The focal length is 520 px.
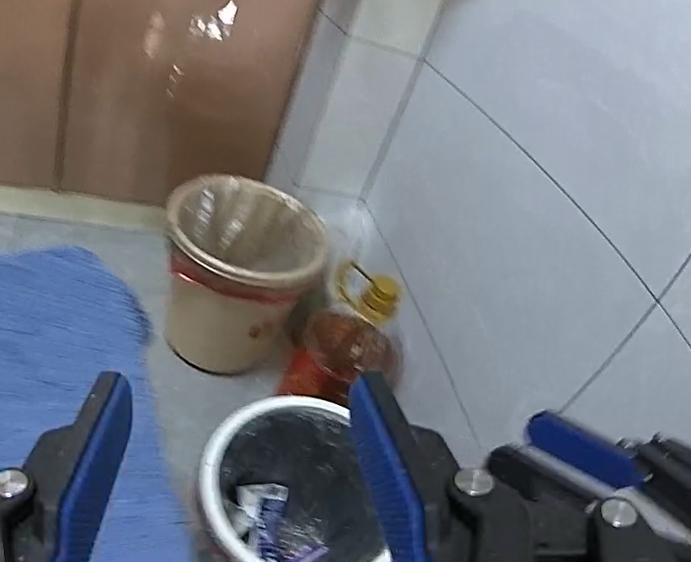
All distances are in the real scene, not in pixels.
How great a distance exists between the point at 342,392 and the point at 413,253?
0.248m

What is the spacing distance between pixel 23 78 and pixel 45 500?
1030 mm

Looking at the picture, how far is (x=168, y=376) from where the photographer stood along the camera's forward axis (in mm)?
894

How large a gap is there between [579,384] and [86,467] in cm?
52.7

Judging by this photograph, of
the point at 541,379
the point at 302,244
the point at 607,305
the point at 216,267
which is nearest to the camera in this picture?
the point at 607,305

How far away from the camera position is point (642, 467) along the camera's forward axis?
19.5cm

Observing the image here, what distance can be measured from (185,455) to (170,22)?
0.778 m

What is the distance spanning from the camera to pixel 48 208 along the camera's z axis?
40.31 inches

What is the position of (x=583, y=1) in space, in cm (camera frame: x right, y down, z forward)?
(30.3, -31.9, 50.9)

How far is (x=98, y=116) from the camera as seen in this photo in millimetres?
921

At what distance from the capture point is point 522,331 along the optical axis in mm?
599

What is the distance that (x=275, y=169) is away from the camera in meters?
1.090

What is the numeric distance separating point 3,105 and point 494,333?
3.208ft

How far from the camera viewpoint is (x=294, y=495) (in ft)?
2.298

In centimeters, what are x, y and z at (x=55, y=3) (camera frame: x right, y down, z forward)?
(-51.0, -50.9, 73.7)

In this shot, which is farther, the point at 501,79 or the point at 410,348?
the point at 410,348

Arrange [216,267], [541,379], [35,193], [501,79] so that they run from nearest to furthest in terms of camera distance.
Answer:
[541,379] → [501,79] → [216,267] → [35,193]

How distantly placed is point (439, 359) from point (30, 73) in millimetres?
901

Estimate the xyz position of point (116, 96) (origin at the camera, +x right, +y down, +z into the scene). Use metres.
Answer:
(-0.443, -0.365, 0.905)

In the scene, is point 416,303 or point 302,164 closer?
point 416,303

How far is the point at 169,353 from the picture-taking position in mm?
937

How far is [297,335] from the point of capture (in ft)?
3.431

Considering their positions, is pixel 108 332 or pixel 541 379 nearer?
pixel 108 332
